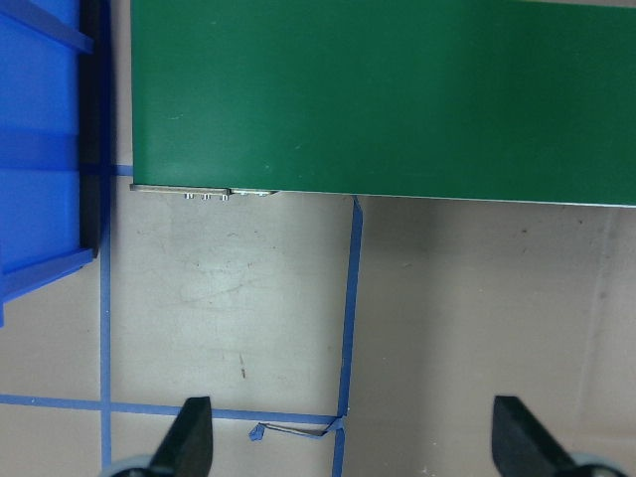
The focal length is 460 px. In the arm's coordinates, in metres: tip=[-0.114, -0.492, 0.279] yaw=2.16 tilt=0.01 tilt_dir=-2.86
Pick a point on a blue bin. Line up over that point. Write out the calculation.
Blue bin: at (43, 42)
Going straight down, the gripper lands at: (334, 269)
Error right in the picture: about -0.222 m
Error up in the picture: about 0.194 m
Picture right, in the arm's axes = (cos(yaw), sin(yaw)) = (cos(2.16), sin(2.16)) = (-0.556, 0.831)
Picture up, in the arm's axes = (-sin(yaw), cos(yaw)) = (-0.831, -0.556)
Move = error right * picture right + error up * picture up = -0.222 * (-0.556, 0.831) + 0.194 * (-0.831, -0.556) = (-0.038, -0.292) m
Goal = tip + move = (-0.114, -0.492) + (-0.038, -0.292) = (-0.152, -0.784) m
Distance to move = sqrt((-0.038)^2 + (-0.292)^2) = 0.294 m
Lined up before moving (within 0.02 m)? 0.294 >= 0.02, so no
